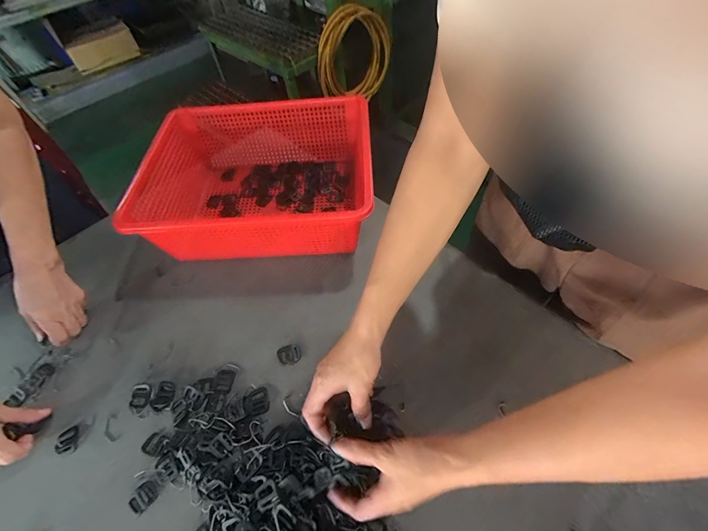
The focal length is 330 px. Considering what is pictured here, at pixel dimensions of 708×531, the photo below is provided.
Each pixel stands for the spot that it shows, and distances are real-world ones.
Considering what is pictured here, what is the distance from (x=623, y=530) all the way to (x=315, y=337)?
0.403m

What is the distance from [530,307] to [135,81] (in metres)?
2.759

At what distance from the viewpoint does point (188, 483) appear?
0.395 meters

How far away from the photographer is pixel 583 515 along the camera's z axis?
352 mm

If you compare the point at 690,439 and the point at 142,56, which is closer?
the point at 690,439

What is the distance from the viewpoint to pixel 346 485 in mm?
356

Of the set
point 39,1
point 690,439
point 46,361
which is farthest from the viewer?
point 39,1

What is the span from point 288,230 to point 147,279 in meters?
0.279

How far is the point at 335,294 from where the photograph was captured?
536 millimetres

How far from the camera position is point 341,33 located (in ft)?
4.061

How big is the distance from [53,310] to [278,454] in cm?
39.2

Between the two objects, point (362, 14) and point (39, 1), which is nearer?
point (362, 14)

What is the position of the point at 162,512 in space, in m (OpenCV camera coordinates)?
(-0.223, 0.287, 0.387)

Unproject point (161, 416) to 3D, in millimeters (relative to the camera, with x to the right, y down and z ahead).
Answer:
(-255, 201, 441)

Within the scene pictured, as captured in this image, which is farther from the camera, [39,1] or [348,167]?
[39,1]

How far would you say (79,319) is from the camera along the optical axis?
51.0cm

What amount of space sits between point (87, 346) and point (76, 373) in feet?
0.137

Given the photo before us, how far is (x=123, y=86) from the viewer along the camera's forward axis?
7.092 ft

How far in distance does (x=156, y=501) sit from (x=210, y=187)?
21.07 inches

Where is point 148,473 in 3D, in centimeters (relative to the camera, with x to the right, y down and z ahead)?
(-24.9, 25.2, 40.4)

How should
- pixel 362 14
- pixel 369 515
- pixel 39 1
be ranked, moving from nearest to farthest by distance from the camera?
pixel 369 515 < pixel 362 14 < pixel 39 1

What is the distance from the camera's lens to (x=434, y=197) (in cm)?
32.8

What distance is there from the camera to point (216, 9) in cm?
171.2
